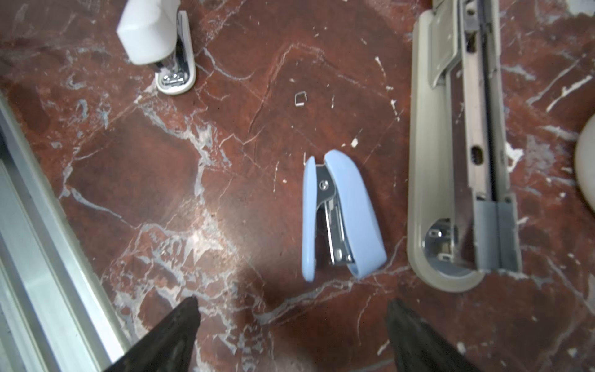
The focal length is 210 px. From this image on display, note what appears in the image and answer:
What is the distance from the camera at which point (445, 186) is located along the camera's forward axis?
0.365 feet

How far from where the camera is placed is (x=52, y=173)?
0.495 feet

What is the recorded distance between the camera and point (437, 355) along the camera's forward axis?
0.062 meters

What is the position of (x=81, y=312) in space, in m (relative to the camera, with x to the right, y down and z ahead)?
(-0.133, 0.075, 0.133)

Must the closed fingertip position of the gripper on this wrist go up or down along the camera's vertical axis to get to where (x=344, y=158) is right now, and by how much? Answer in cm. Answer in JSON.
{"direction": "up", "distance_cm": 6.5}

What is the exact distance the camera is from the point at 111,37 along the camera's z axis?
0.537 ft

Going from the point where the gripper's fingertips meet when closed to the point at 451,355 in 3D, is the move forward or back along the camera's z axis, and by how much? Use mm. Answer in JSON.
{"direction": "back", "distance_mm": 33}

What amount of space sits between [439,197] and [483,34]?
7.9 cm

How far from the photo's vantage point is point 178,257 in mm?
131

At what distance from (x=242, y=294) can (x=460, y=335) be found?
4.69 inches

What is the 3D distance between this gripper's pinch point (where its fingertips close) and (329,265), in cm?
3.7

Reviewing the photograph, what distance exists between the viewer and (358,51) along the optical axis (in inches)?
5.46

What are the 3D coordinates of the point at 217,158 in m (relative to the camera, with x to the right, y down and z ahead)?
(-0.048, -0.018, 0.139)

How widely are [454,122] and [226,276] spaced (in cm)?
14.6

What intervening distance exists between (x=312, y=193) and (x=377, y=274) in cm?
5.8

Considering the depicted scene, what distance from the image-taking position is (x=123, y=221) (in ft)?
0.457

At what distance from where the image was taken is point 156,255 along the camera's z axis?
0.437 ft

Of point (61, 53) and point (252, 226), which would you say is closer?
point (252, 226)

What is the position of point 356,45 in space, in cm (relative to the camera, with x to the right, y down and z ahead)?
(4.5, -8.9, 14.0)

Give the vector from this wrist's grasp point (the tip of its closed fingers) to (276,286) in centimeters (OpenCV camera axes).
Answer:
(-0.7, 0.4, 2.8)

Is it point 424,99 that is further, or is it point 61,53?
point 61,53

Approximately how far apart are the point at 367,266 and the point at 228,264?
0.260ft

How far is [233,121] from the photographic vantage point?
141mm

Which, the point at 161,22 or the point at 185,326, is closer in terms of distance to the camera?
the point at 185,326

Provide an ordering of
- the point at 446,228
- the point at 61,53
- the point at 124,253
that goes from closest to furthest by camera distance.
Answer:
the point at 446,228 < the point at 124,253 < the point at 61,53

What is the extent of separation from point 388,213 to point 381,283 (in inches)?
1.44

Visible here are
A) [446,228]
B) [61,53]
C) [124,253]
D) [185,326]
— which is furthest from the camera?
[61,53]
